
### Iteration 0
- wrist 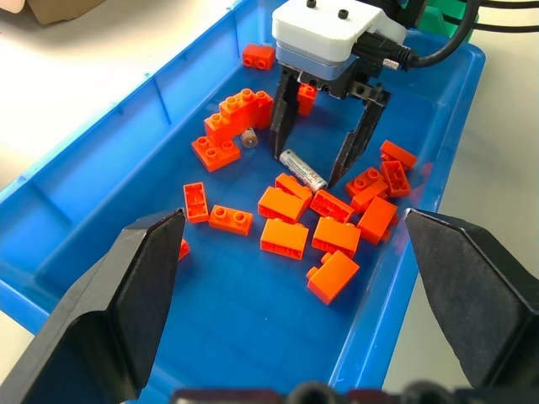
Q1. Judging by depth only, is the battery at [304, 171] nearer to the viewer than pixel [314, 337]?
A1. No

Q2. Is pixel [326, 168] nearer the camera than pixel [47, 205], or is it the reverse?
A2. Pixel [47, 205]


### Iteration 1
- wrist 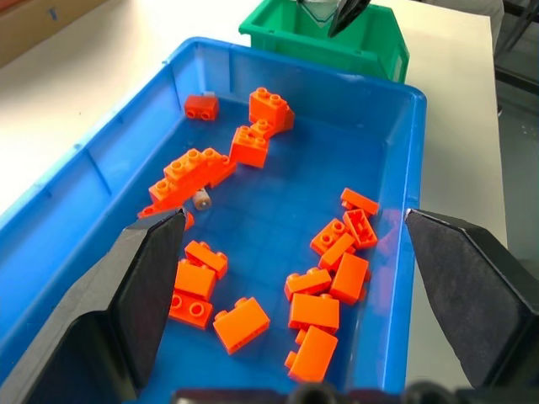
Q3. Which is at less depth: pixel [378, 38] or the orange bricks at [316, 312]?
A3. The orange bricks at [316, 312]

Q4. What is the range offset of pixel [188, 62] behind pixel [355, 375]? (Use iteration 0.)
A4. ~12.8 centimeters

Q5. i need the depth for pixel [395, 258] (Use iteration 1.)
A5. ~18.5 centimeters

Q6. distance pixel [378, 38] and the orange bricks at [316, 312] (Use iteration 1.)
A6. ~32.5 centimeters

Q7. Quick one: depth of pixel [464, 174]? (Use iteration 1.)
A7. ~30.7 centimeters

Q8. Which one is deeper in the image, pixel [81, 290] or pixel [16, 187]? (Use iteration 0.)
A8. Pixel [16, 187]

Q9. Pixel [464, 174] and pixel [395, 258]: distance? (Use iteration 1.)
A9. ~17.6 centimeters

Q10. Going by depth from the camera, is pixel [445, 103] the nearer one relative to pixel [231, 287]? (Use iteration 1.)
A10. No

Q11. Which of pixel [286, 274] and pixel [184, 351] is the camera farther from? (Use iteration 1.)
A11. Pixel [286, 274]

